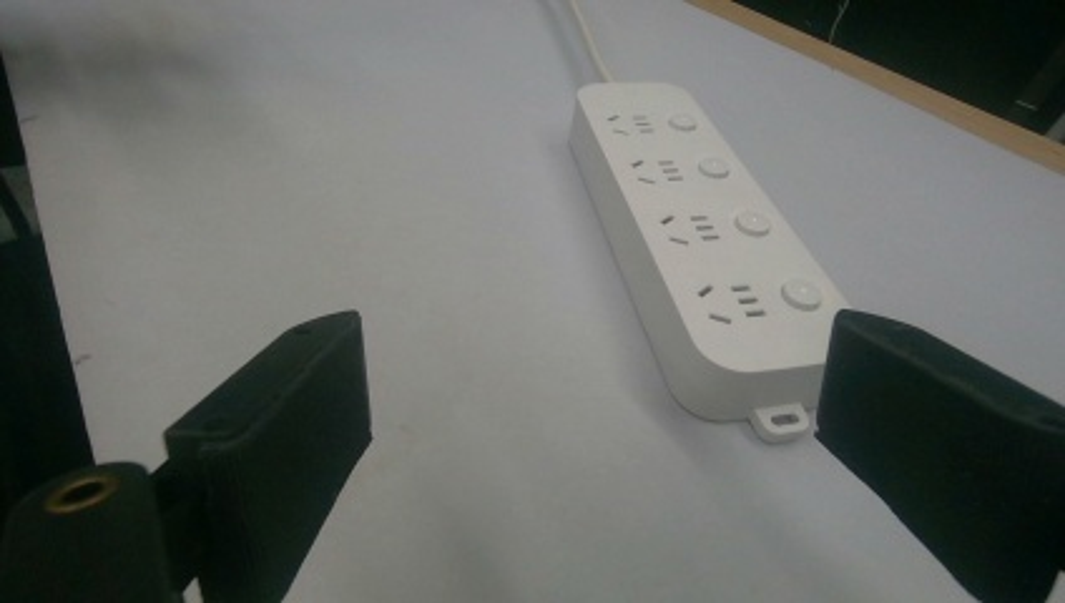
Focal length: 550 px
How far does the camera sit from the power strip (inches)? Answer in a sentence.
It's about 7.8 inches away.
what is distance of the round white button @ x=800, y=292 to the camera
I need it in inches. Tell me briefly.
Looks like 7.9 inches.
width of the power strip (inches)? Tell me briefly.
About 2.8 inches.
I'd like to know the distance between the round white button @ x=800, y=292 and the power strip @ x=737, y=300. I need it in inches. Tell me briefly.
Looks like 1.0 inches.
